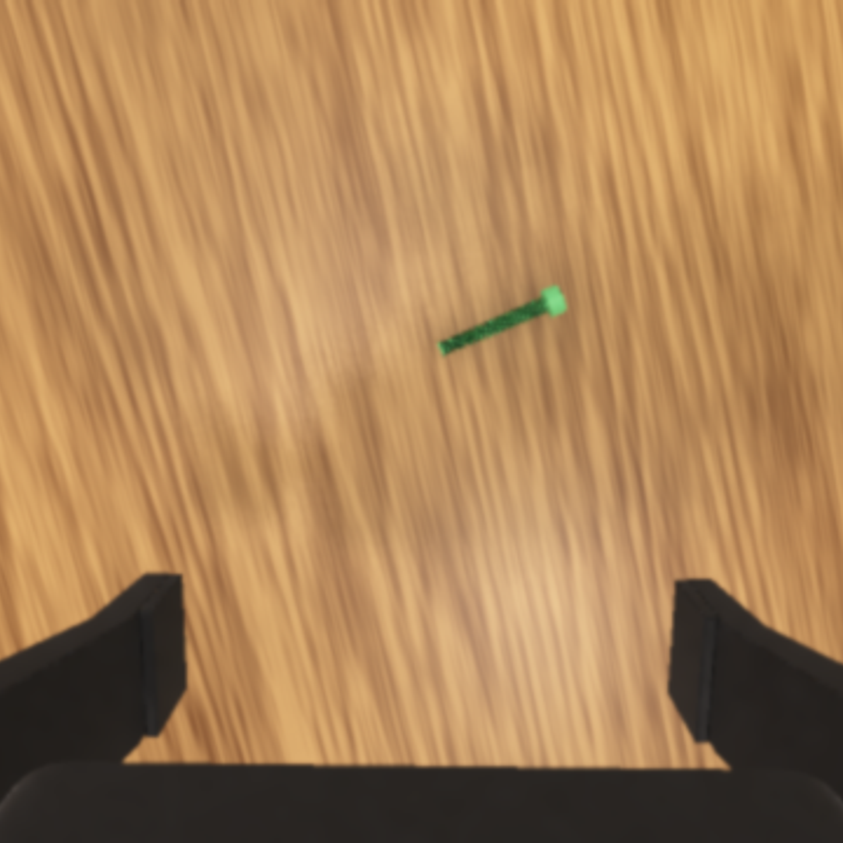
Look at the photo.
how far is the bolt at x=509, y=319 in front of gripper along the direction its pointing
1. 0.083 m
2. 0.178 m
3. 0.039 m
1.
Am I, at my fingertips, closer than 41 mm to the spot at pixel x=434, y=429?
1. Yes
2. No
2.
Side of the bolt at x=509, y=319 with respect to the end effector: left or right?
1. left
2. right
2.
